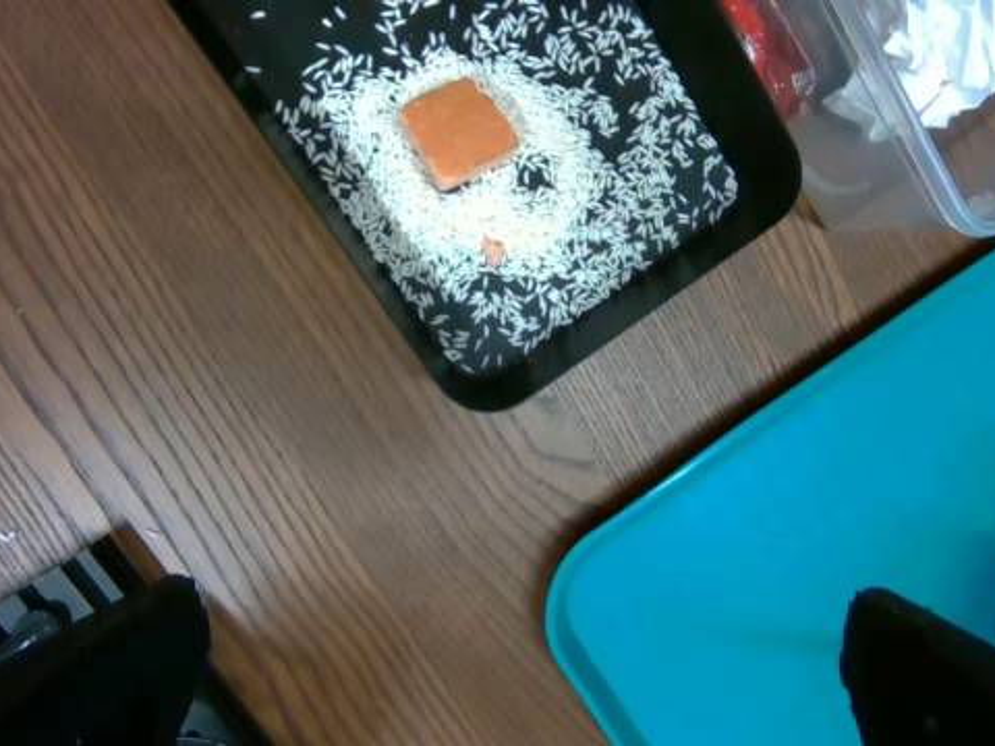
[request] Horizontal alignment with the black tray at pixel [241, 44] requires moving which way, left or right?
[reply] I'm going with left.
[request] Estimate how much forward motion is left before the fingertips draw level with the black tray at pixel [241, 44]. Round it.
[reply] 10 in in the pointing direction.
